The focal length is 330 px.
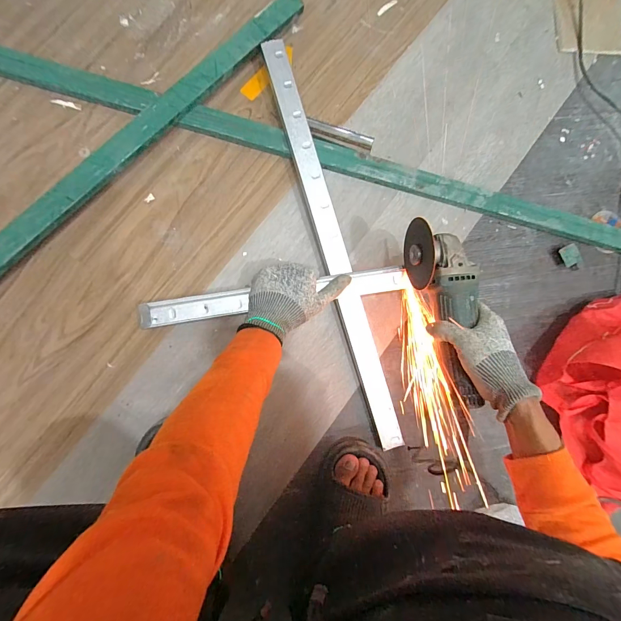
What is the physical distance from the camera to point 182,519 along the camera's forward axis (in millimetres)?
201

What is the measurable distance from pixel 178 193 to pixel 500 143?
0.61 meters

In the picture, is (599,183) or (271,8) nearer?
(271,8)

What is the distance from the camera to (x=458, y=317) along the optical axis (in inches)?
17.73

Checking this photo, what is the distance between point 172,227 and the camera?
540 mm

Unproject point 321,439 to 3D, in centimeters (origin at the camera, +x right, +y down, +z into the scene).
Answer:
(1.9, 21.8, 55.3)

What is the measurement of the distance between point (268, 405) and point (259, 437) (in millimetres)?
54

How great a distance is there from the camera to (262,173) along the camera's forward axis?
56.7 centimetres

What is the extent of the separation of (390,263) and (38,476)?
2.157ft

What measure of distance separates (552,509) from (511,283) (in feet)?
1.30

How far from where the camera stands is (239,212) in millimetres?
557

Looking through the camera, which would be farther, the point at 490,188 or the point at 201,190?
the point at 490,188

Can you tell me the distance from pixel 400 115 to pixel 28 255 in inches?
26.28

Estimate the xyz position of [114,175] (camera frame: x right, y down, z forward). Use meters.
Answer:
(-0.300, -0.206, 0.503)

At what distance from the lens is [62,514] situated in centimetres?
25.8

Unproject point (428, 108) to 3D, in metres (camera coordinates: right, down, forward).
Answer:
(0.221, -0.379, 0.616)

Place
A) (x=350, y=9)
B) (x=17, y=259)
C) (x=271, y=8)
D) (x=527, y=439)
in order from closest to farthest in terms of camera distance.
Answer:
(x=527, y=439), (x=17, y=259), (x=271, y=8), (x=350, y=9)

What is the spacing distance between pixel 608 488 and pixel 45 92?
1.19 meters

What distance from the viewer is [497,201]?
0.61m

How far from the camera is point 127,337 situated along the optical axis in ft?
1.71

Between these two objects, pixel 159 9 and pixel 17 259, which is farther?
pixel 159 9

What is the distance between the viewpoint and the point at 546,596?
0.17 m

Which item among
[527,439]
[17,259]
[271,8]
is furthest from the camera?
[271,8]
